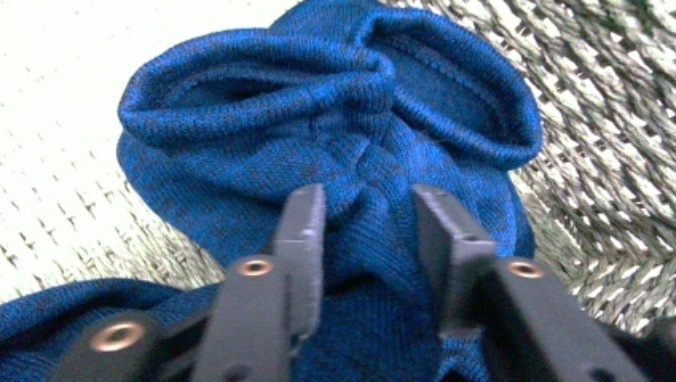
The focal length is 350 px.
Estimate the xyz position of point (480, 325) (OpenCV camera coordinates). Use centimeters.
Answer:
(3.1, 2.9, 7.5)

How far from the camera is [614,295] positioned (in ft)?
0.55

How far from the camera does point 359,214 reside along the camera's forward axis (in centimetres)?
9.2

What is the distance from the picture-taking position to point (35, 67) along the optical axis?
0.613ft

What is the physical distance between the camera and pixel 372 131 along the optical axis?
0.341ft

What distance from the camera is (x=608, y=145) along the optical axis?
13.6cm

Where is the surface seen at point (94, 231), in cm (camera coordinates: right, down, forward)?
(-12.4, 2.0, 17.4)

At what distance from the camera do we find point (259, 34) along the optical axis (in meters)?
0.10

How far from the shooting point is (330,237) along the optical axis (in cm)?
9.1

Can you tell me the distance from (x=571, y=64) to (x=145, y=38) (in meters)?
0.21

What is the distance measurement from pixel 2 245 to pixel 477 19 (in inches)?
9.78

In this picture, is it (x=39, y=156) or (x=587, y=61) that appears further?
(x=39, y=156)

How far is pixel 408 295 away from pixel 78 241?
172 mm

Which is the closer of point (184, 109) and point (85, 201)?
point (184, 109)

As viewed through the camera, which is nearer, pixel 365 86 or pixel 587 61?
pixel 365 86

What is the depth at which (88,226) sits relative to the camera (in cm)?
17.5

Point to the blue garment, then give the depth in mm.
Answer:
[319, 102], 95 mm

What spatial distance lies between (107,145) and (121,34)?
0.215 ft
